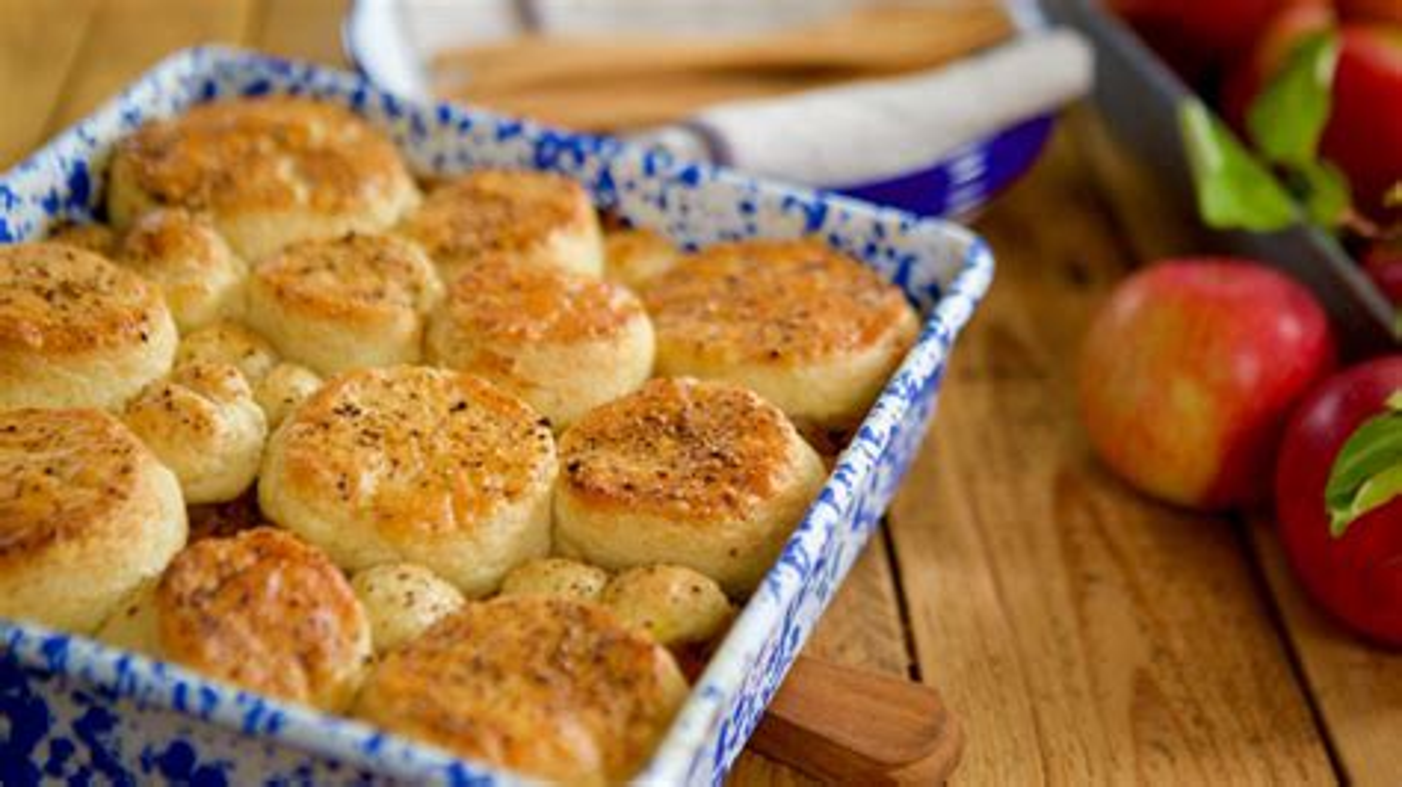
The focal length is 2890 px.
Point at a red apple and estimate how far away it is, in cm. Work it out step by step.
Location: (1199, 377)
Edge pixels: (1128, 480), (1273, 270)
Span in the image = √((1273 − 1128)² + (480 − 270)²) = 255 px
Physical span ≈ 7.6 cm
Depth = focal length × physical span ÷ span in the image = 2890 × 7.6 ÷ 255 = 86.1 cm
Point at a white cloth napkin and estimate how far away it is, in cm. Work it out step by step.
Location: (888, 113)
Edge pixels: (634, 137), (1089, 72)
Span in the image = √((1089 − 634)² + (137 − 72)²) = 460 px
Physical span ≈ 15.0 cm
Depth = focal length × physical span ÷ span in the image = 2890 × 15.0 ÷ 460 = 94.2 cm
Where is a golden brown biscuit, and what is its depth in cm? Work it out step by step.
Location: (264, 173)
Edge pixels: (113, 167), (412, 181)
Span in the image = √((412 − 113)² + (181 − 167)²) = 299 px
Physical span ≈ 8.5 cm
Depth = focal length × physical span ÷ span in the image = 2890 × 8.5 ÷ 299 = 82.2 cm
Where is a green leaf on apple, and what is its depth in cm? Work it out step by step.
Location: (1296, 105)
Edge pixels: (1273, 161), (1323, 34)
Span in the image = √((1323 − 1273)² + (161 − 34)²) = 136 px
Physical span ≈ 4.3 cm
Depth = focal length × physical span ÷ span in the image = 2890 × 4.3 ÷ 136 = 91.4 cm
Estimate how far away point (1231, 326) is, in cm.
85.2
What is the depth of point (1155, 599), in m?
0.84
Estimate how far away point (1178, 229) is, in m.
1.03
